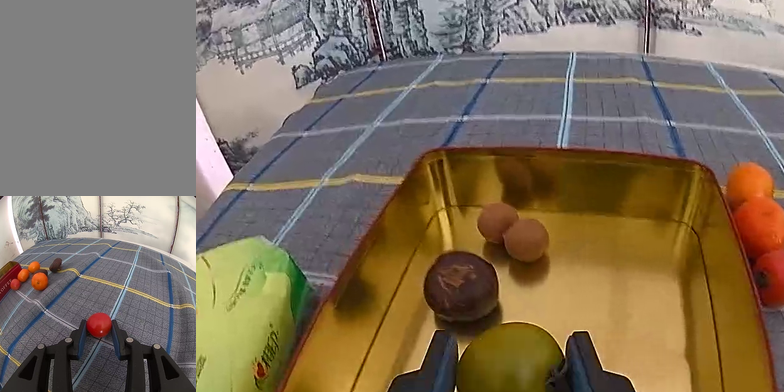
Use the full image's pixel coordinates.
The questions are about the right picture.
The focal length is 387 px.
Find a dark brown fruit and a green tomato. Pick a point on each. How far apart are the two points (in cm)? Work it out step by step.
Dark brown fruit: pixel (460, 287), depth ≈ 18.6 cm
Green tomato: pixel (509, 383), depth ≈ 10.7 cm
Offset across the image ≈ 3.1 cm
Depth offset = 18.6 − 10.7 = 7.9 cm
Distance = √(offset across the image² + depth offset²) = √(3.1² + 7.9²) = 8.5 cm
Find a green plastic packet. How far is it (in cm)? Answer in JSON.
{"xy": [207, 358], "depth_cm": 12.2}
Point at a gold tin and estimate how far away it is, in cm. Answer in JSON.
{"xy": [722, 320], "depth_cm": 16.6}
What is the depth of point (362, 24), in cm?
57.6
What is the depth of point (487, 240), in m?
0.24
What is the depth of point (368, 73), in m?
0.55
